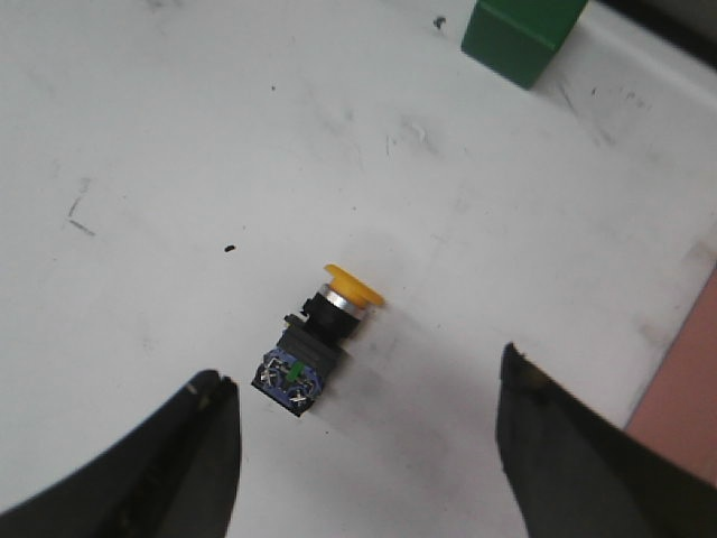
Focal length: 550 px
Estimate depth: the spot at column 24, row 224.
32.2 cm
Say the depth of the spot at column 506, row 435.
11.0 cm
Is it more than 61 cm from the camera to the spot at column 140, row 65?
no
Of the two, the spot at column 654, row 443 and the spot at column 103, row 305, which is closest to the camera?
the spot at column 654, row 443
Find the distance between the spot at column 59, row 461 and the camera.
30.9 cm
